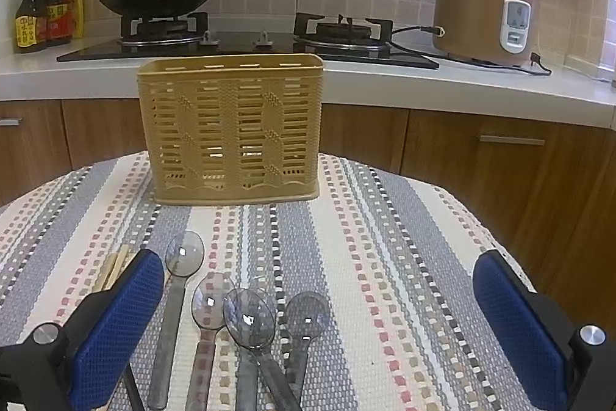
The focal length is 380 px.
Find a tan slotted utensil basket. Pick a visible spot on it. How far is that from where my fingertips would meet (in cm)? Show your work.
Where the fingertips would meet: pixel (325, 256), depth ≈ 12.9 cm
Tan slotted utensil basket: pixel (230, 126), depth ≈ 35.2 cm
Forward = object depth − fingertip depth = 35.2 − 12.9 = 22.3 cm
Right of the fingertips ≈ -8.9 cm
Down from the fingertips ≈ -6.2 cm
Distance = √(forward² + right² + down²) = √(22.3² + (-8.9)² + (-6.2)²) = 24.8 cm
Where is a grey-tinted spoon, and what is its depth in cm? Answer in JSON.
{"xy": [250, 319], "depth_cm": 25.0}
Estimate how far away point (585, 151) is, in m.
0.626
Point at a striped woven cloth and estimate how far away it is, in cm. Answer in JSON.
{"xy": [416, 401], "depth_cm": 19.0}
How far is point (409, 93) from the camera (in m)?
0.549
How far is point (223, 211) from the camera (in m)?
0.374
